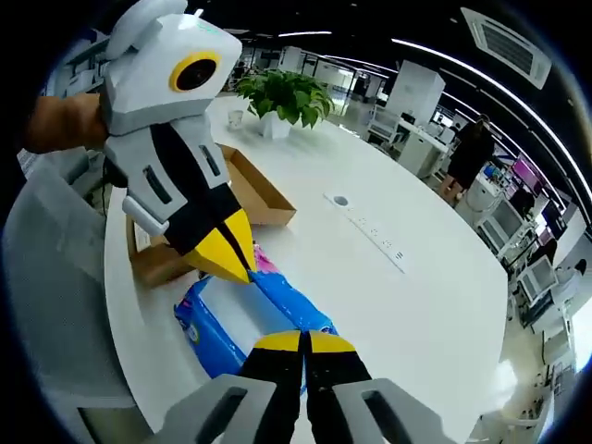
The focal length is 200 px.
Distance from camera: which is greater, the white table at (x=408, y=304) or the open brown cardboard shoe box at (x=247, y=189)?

open brown cardboard shoe box

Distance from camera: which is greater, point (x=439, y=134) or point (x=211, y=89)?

point (x=439, y=134)

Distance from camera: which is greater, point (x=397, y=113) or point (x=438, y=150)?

point (x=397, y=113)

